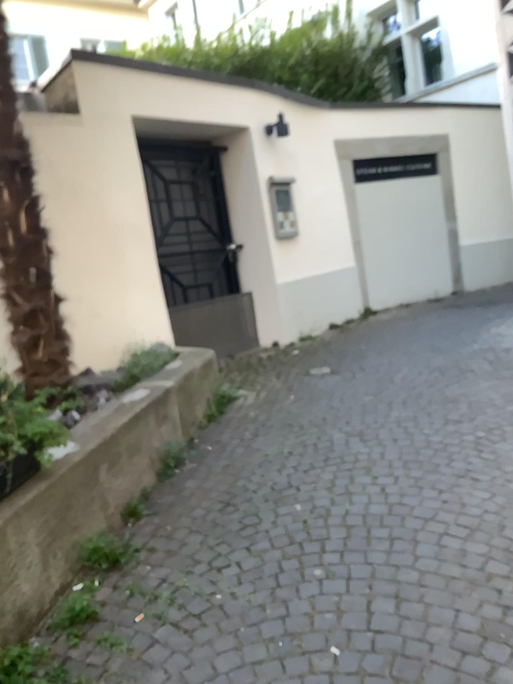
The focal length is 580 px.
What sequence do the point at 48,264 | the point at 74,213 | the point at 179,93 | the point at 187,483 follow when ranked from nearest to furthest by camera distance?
1. the point at 187,483
2. the point at 48,264
3. the point at 74,213
4. the point at 179,93

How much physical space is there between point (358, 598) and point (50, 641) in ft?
3.28

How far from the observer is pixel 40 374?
322 cm

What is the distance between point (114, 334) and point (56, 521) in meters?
2.30

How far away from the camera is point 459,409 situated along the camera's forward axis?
11.3 feet

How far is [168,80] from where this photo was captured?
4730 mm

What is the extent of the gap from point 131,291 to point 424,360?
2347mm

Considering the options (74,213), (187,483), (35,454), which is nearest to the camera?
(35,454)

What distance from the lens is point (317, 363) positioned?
4.91 m

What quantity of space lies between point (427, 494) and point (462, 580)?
0.58 metres

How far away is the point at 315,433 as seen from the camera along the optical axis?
3.38 meters

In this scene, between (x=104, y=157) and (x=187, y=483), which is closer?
(x=187, y=483)

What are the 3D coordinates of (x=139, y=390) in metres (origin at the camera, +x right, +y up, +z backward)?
(-0.65, -0.31, -3.22)

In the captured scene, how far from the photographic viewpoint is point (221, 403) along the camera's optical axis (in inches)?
155

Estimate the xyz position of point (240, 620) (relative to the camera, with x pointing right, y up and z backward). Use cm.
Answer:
(-5, -91, -185)

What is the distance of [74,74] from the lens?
13.7ft

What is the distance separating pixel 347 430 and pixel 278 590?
1493 millimetres

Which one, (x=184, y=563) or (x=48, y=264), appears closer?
(x=184, y=563)

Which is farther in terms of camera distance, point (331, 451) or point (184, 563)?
point (331, 451)

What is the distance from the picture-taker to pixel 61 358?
3.29m

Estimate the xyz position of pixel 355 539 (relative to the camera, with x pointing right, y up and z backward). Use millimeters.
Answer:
(381, -782, -2203)

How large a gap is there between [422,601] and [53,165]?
3527 millimetres

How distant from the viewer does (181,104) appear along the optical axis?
15.8 feet
